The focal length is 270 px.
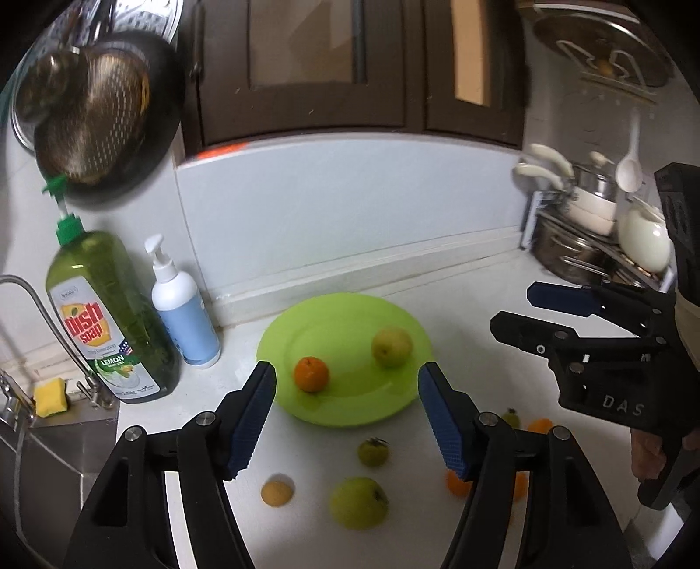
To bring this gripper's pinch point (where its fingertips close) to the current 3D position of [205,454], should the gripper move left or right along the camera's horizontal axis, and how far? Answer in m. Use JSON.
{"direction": "left", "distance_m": 0.038}

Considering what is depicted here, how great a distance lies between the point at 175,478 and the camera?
196 millimetres

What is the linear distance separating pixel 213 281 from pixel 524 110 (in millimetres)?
814

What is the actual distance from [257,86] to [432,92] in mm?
312

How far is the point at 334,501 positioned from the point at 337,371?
0.549 feet

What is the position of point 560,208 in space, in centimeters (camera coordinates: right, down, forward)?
(52.1, -21.6, 47.3)

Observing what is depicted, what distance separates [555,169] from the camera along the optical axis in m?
0.434

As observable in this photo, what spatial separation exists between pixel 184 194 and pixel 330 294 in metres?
0.261

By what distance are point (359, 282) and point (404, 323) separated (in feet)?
0.392

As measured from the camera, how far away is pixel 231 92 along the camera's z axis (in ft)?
0.893

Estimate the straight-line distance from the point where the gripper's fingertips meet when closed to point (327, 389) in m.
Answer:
0.185

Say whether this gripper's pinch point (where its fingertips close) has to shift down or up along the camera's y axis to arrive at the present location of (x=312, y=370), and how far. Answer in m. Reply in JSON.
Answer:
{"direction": "down", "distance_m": 0.045}

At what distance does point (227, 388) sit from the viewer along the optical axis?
11.89 inches

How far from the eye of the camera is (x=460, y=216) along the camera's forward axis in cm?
48.1

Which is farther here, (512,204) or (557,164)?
(512,204)

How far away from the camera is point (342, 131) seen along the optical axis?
36.8 cm

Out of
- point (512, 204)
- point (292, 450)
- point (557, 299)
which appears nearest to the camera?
point (557, 299)

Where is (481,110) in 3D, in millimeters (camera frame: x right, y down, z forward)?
(295, -407, 427)

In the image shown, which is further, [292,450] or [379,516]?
[292,450]

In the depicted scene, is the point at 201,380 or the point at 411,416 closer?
the point at 411,416

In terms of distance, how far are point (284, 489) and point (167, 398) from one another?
206mm

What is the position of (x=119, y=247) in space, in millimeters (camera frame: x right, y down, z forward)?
(-248, -55, 211)

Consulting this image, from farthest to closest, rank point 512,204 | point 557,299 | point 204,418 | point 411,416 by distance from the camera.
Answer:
point 512,204 > point 411,416 > point 557,299 > point 204,418

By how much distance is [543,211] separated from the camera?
1.623 feet

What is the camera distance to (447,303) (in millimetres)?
430

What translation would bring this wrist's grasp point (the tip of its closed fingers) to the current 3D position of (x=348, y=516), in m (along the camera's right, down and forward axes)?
(0.002, 0.137, 0.028)

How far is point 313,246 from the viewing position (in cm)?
39.7
